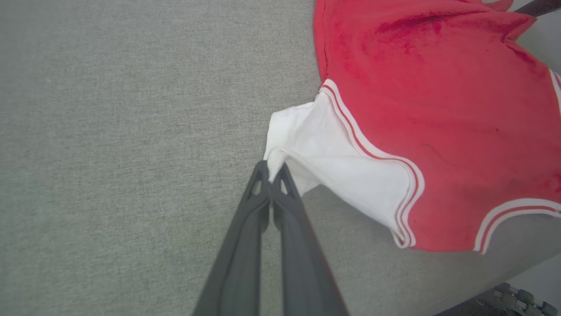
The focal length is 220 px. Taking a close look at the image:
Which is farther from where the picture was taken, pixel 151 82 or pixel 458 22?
pixel 458 22

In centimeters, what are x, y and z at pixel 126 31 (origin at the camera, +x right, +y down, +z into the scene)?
(-14.9, -11.7, 20.0)

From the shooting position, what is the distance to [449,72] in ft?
0.778

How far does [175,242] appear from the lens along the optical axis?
0.147 metres

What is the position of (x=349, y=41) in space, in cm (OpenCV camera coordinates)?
(7.4, -11.6, 22.4)

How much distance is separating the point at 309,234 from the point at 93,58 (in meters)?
0.239

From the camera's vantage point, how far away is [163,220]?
0.149 metres

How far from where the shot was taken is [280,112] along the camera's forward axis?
0.184m

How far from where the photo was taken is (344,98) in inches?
7.84

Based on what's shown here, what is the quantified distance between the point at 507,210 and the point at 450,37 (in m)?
0.211

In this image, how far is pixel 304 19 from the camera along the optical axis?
237 mm

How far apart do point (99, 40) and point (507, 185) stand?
0.419 meters

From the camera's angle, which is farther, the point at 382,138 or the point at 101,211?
the point at 382,138

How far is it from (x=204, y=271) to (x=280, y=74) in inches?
6.86

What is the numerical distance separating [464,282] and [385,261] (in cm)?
7.9

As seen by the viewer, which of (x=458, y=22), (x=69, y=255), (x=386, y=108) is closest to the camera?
(x=69, y=255)

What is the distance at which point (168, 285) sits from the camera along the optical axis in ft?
0.458

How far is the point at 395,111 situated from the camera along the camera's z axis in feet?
0.668

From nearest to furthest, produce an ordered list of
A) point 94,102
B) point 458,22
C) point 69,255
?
point 69,255 → point 94,102 → point 458,22

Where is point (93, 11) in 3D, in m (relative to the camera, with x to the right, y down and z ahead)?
(-0.193, -0.145, 0.207)

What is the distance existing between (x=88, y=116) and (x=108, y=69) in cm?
4.7

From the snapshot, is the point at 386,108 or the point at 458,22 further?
the point at 458,22

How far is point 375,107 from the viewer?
20.3 centimetres
